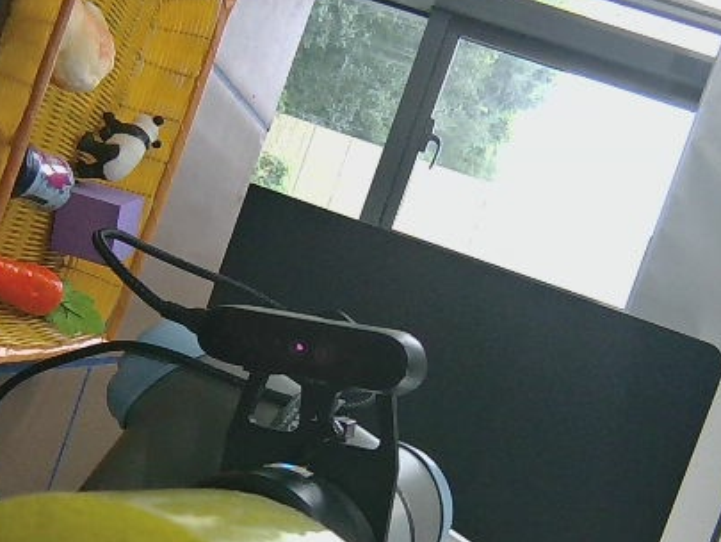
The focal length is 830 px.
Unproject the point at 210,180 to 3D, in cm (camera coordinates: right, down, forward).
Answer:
(-21.9, -13.1, 121.7)

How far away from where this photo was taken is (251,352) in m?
0.357

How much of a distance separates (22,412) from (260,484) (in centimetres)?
64.5

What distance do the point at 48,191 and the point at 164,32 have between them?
26.0 cm

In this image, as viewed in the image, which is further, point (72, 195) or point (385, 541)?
point (72, 195)

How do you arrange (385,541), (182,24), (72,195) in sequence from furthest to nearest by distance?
(182,24)
(72,195)
(385,541)

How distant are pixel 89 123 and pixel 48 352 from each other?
223mm

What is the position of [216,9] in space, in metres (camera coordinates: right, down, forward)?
(-0.147, -0.266, 0.862)

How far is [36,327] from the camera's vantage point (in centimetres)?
74.2

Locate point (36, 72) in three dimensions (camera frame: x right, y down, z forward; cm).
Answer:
(-23.0, -14.1, 59.5)

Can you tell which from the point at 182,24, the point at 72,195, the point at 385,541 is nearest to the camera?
the point at 385,541

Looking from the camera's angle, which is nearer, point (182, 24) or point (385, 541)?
point (385, 541)

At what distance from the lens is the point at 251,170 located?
4.590ft

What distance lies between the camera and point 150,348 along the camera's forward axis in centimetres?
46.9

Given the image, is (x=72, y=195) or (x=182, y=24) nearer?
(x=72, y=195)

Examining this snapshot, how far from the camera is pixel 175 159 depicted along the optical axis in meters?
0.879

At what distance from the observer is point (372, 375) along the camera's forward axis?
32.8 centimetres

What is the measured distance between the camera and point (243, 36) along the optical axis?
1150mm

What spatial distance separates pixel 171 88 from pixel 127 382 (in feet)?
1.485

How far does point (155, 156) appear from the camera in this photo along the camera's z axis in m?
0.857

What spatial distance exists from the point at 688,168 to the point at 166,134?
1.992 m

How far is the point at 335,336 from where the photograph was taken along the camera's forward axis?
1.108 ft

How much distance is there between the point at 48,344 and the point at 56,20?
0.286 meters
